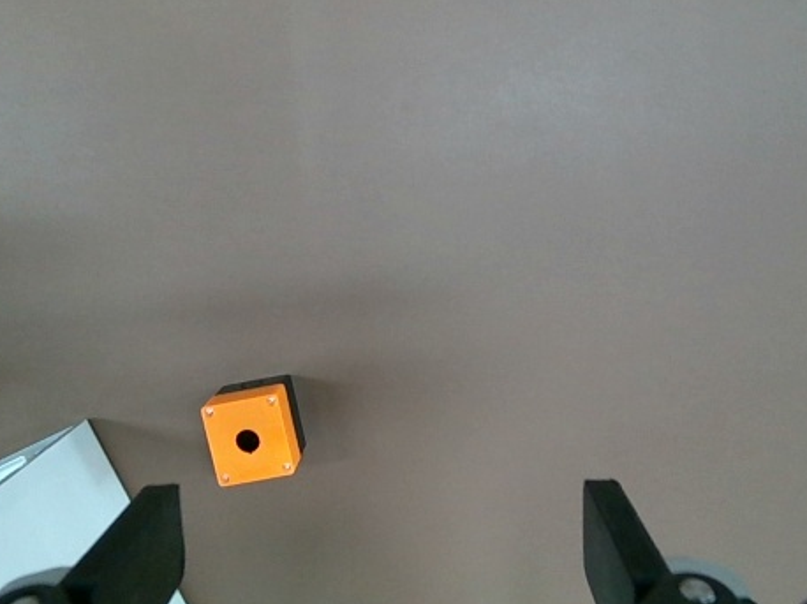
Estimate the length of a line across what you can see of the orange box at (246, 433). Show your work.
Physical size ≈ 8.4 cm
Edge pixels: (208, 441), (300, 422)
Size in pixels = sqrt((300 - 208)^2 + (441 - 422)^2) = 94 px
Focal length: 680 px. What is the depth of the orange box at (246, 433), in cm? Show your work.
Depth = focal length * physical size / size in pixels = 680 * 8.4 / 94 = 60.8 cm
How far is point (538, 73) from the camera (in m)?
0.639
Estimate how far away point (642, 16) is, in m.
0.632
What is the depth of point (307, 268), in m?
0.664
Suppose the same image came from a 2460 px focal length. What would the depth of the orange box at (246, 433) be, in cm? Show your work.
Depth = focal length * physical size / size in pixels = 2460 * 8.4 / 94 = 219.8 cm
